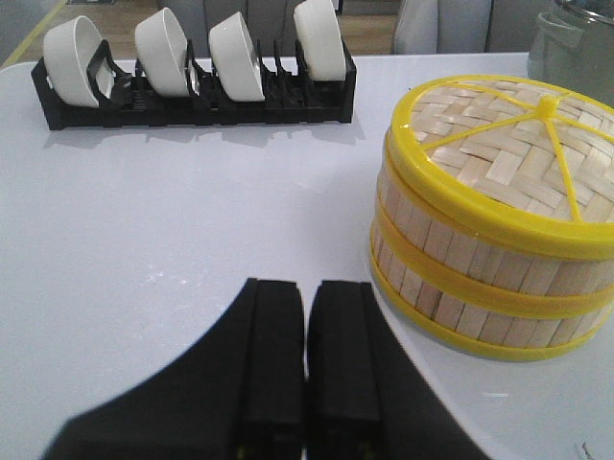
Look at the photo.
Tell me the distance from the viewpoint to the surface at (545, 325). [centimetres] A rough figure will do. 35 cm
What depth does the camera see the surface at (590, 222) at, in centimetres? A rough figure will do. 30 cm
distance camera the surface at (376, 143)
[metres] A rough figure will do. 0.63 m
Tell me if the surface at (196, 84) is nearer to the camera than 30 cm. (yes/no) No
